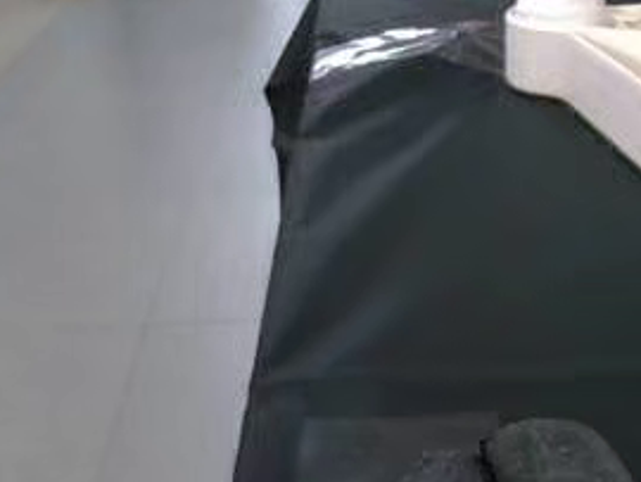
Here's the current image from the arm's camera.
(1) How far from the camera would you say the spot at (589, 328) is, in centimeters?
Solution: About 31.4 centimeters
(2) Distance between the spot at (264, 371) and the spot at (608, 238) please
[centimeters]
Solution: About 14.8 centimeters
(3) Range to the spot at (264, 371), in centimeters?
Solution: About 31.1 centimeters
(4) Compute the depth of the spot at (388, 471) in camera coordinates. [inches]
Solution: About 10.3 inches
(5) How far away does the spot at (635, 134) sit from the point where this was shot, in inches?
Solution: About 16.8 inches
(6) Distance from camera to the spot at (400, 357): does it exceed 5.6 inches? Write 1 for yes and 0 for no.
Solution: 1
